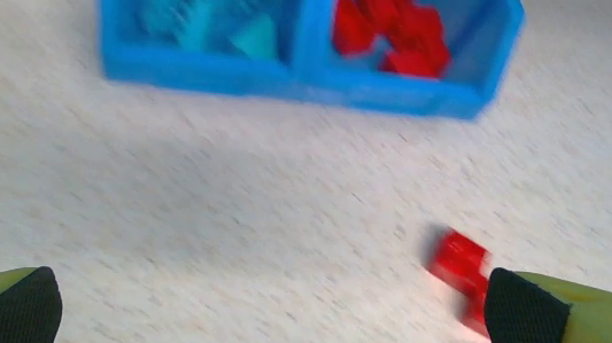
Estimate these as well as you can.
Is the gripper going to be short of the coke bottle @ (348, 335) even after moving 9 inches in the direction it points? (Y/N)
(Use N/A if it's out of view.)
N/A
